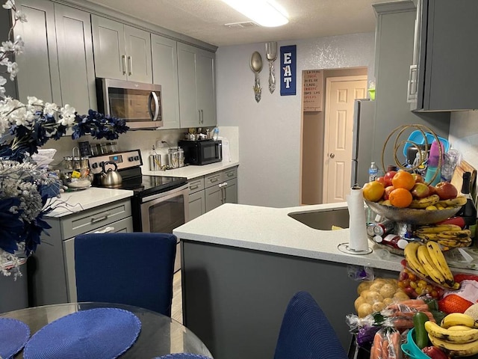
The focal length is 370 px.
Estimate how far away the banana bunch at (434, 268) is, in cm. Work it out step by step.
Edges: (406, 244), (458, 288)
Physical size ≈ 22.4 cm
Size in pixels = sqrt((458 - 406)^2 + (288 - 244)^2) = 68 px
Distance from the camera = focal length * physical size / size in pixels = 370 * 22.4 / 68 = 121.9 cm
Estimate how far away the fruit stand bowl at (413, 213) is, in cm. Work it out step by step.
Edges: (366, 204), (460, 209)
Physical size ≈ 34.8 cm
Size in pixels = sqrt((460 - 366)^2 + (209 - 204)^2) = 94 px
Distance from the camera = focal length * physical size / size in pixels = 370 * 34.8 / 94 = 137.0 cm
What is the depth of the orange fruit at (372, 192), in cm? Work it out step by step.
Edges: (362, 190), (384, 190)
Physical size ≈ 8.7 cm
Size in pixels = 384 - 362 = 22 px
Distance from the camera = focal length * physical size / size in pixels = 370 * 8.7 / 22 = 146.3 cm
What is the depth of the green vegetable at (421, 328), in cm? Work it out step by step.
Edges: (420, 311), (421, 348)
Physical size ≈ 9.6 cm
Size in pixels = sqrt((421 - 420)^2 + (348 - 311)^2) = 37 px
Distance from the camera = focal length * physical size / size in pixels = 370 * 9.6 / 37 = 96.0 cm
